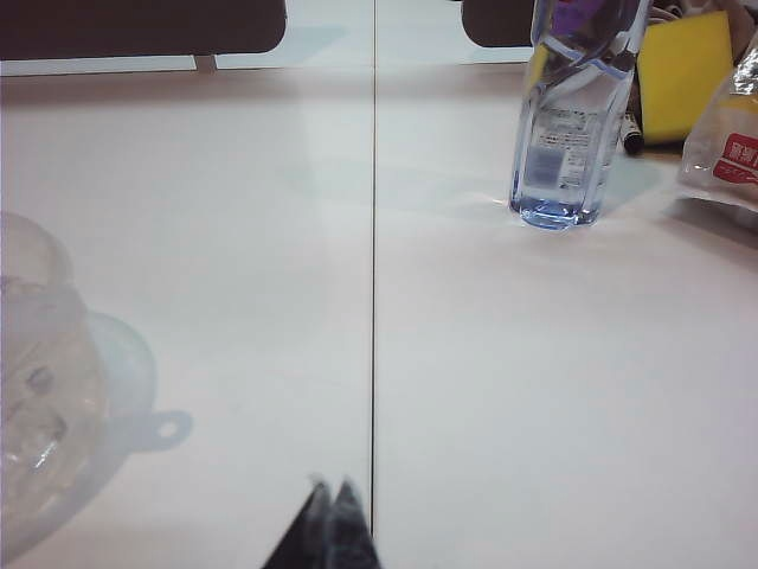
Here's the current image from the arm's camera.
I want to know the distance between the gripper fingertips and the plastic packet seen at (730,149).
=> 0.352m
